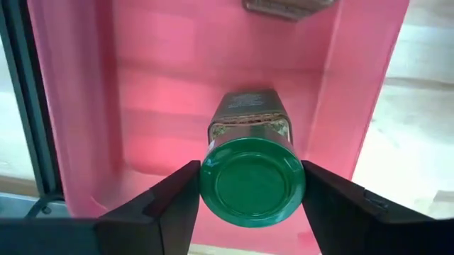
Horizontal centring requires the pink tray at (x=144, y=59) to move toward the right.
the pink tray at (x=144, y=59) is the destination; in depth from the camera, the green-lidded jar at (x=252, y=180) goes farther
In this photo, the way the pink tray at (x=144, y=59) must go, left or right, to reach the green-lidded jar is right.
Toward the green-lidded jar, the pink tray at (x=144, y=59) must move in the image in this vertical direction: down.
